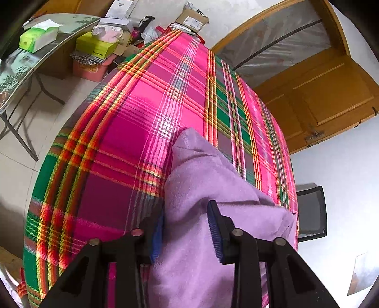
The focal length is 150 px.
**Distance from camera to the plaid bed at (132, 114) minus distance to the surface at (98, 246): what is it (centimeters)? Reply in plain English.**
Around 7.8 centimeters deeper.

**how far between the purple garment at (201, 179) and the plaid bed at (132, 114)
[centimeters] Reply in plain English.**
I'd say 9.8 centimeters.

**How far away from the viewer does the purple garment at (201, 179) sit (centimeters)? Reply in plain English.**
The camera is 13.5 centimeters from the purple garment at (201, 179).

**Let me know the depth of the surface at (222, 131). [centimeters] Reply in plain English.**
That's 23.8 centimeters.

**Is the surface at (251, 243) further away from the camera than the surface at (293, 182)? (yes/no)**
no

